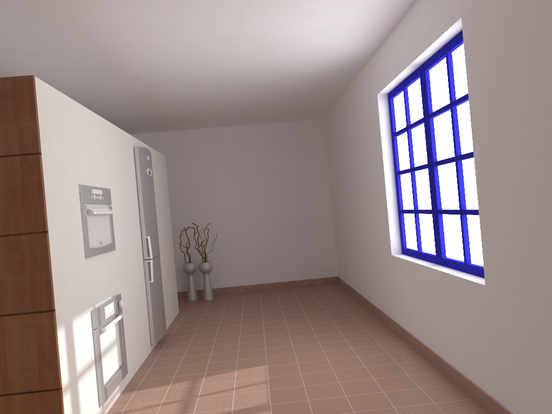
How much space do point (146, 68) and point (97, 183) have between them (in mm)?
1290

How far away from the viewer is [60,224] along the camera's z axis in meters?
2.60

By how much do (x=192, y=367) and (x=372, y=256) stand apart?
7.07ft

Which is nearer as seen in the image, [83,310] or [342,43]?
[83,310]

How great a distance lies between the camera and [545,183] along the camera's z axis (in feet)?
6.39

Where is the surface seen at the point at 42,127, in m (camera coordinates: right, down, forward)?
(-1.21, -0.41, 2.48)

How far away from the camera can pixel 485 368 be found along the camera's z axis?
2625mm

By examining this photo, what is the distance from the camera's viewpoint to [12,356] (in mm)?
2412

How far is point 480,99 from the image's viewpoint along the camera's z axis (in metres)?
2.42

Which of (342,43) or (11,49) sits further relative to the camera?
(342,43)

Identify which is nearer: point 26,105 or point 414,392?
point 26,105

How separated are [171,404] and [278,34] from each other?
2.69 m

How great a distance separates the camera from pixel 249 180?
7.19m

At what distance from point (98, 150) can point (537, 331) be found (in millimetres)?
2892

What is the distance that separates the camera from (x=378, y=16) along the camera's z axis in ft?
11.1

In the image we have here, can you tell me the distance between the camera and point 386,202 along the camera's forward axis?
4.28 metres

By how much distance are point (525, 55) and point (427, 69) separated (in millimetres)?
1352

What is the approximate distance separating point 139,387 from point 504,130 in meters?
2.94

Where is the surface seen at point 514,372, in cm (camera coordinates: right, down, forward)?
(116, 80, 232)

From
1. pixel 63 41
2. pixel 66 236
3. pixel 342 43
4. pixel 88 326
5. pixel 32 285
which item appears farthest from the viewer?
pixel 342 43

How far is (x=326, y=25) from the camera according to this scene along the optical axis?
3.44 m

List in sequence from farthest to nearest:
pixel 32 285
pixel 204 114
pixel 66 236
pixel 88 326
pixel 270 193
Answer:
pixel 270 193, pixel 204 114, pixel 88 326, pixel 66 236, pixel 32 285

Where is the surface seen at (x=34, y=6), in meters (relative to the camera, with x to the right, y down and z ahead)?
(-1.39, -1.16, 2.76)
